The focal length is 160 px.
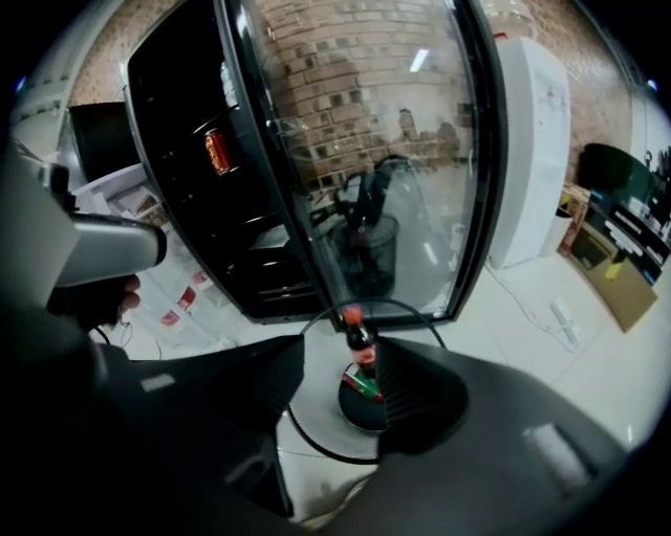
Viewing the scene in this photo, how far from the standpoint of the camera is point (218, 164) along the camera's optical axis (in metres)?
0.296

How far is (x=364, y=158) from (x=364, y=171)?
0.020 metres

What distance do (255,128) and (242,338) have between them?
2.363 feet

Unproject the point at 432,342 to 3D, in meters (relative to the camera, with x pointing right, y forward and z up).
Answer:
(0.282, 0.397, -0.233)

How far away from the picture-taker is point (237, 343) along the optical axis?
0.571 metres

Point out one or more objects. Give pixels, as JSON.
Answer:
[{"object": "round black wire bin", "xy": [290, 416]}, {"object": "red cap", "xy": [352, 315]}]

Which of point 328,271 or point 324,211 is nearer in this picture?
point 324,211

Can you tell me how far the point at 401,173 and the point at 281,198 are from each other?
196 millimetres

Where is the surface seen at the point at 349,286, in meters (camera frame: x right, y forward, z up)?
(0.033, 0.398, -0.057)

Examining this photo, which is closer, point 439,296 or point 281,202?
point 281,202

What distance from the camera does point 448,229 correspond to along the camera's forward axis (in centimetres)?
27.2

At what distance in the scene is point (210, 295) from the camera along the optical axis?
687 millimetres

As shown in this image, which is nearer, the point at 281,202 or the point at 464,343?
the point at 281,202

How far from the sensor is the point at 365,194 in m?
0.256

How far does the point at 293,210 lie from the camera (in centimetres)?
25.1

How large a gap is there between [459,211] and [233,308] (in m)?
0.973

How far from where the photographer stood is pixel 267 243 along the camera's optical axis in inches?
22.62

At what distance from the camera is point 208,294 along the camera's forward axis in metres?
0.679
